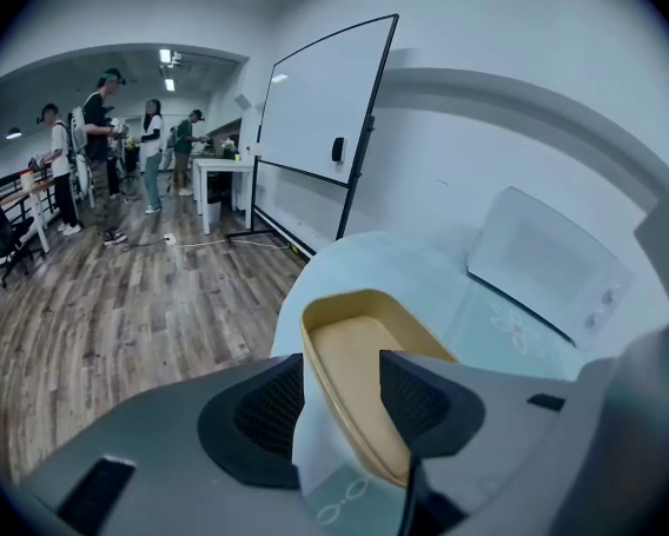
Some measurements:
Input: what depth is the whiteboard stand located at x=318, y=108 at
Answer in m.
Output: 0.769 m.
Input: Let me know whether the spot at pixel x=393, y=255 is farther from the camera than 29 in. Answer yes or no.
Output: No.
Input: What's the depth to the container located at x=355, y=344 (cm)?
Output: 18.0 cm.
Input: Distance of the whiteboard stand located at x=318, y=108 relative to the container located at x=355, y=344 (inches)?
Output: 43.9 in.
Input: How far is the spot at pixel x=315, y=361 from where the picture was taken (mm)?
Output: 120 mm.
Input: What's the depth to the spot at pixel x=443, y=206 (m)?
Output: 0.754 m.
